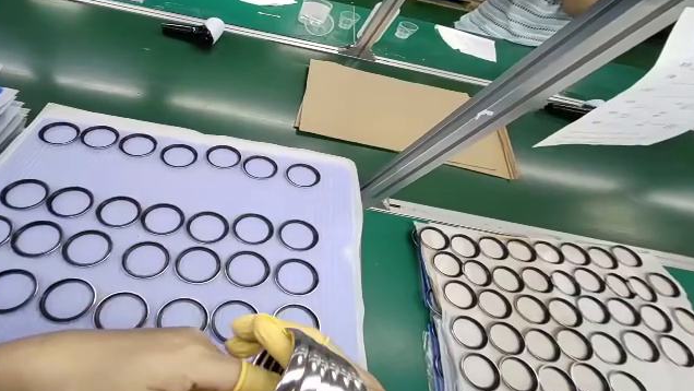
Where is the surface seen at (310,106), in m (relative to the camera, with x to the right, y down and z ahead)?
(-0.082, -0.280, 0.806)

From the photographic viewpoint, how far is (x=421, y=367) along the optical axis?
2.020ft

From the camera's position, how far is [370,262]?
665 mm

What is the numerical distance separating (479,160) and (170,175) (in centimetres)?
76.2

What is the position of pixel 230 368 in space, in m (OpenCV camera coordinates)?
(-0.059, 0.113, 0.180)

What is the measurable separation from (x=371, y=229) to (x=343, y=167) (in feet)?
0.600

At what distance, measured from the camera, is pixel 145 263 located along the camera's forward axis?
14.94 inches

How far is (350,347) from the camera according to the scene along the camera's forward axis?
439 millimetres

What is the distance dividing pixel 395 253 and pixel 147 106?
0.864 metres

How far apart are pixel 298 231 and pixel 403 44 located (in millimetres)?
1022

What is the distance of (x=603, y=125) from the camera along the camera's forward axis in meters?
0.394

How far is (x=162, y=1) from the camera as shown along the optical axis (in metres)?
0.839

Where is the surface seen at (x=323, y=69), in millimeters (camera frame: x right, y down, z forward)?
(-56, -452, 912)

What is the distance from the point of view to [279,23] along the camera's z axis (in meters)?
0.968

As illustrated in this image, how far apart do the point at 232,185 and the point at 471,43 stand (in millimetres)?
1274

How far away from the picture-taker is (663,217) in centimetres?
159.0

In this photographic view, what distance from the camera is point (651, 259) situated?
0.956m
